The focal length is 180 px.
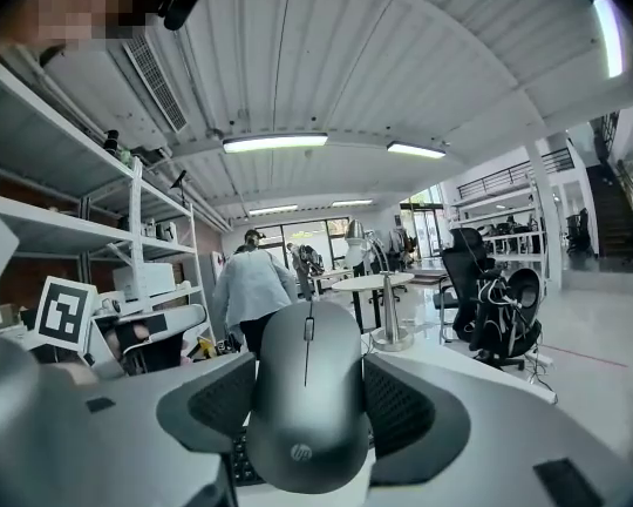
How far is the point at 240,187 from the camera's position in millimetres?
3432

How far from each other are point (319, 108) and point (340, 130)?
581 mm

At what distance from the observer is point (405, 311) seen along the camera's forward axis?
8.815 ft

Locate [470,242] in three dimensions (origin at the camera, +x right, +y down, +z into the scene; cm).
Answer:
(118.7, -10.2, 112.8)

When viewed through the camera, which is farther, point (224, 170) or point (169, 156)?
point (224, 170)

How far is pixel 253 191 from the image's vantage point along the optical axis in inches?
149.35

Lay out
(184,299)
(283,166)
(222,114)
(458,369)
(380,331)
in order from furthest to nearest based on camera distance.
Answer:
1. (283,166)
2. (184,299)
3. (222,114)
4. (380,331)
5. (458,369)

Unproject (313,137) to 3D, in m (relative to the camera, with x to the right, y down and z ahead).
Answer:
(-0.028, -1.377, 1.923)

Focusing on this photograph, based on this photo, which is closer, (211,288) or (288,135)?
(288,135)

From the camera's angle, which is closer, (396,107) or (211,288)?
(396,107)

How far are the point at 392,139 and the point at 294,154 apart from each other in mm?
1667

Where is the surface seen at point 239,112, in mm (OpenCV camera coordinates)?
(-862, -1638, 1653)

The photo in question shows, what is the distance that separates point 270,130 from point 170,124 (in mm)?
1254

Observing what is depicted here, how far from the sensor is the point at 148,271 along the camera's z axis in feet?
3.195

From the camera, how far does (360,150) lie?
290.8 cm

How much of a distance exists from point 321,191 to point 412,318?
10.872ft

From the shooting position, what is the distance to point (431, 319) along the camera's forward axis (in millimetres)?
2162

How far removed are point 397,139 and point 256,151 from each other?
2.367 m

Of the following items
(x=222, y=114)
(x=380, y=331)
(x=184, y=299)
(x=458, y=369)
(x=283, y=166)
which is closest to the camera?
(x=458, y=369)

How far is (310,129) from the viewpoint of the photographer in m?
2.242

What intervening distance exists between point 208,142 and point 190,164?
2.212 feet

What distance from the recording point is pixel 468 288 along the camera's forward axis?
3.429 ft

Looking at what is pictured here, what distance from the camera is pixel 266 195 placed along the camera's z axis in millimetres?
3906
